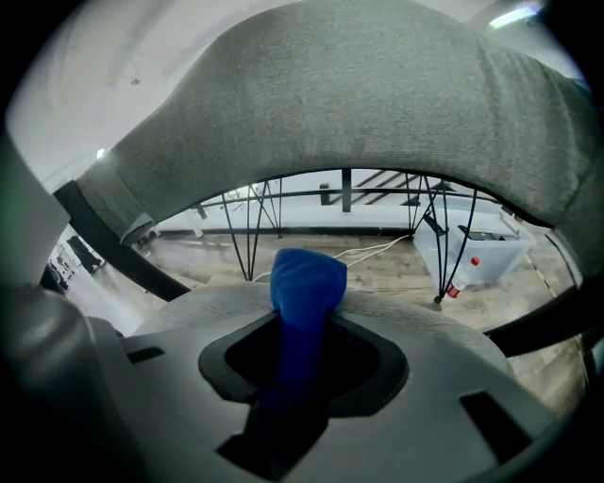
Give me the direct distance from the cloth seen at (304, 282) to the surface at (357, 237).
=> 82.7 cm
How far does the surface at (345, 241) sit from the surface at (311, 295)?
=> 78.8 cm
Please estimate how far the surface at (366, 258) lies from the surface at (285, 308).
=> 71.7 cm
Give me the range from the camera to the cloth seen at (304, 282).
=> 10.4 cm
